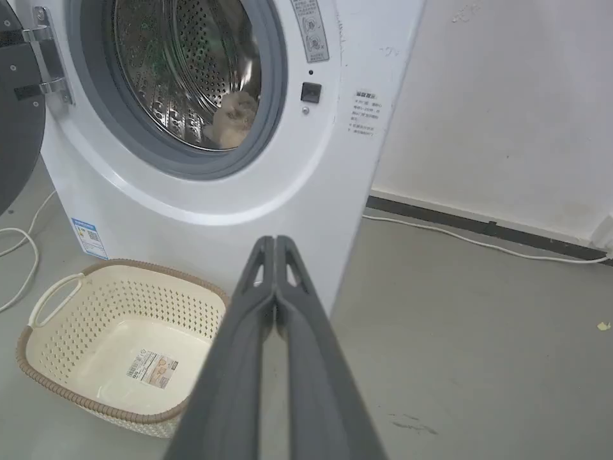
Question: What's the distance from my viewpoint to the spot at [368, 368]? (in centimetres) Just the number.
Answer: 62.7

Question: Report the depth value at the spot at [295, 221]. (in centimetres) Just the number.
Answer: 46.8

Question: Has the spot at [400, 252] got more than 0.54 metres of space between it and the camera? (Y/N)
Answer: Y

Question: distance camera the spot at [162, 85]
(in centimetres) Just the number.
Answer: 72.0

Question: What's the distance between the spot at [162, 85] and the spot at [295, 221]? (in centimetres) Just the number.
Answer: 54.2

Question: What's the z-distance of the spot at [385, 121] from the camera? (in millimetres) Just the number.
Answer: 353

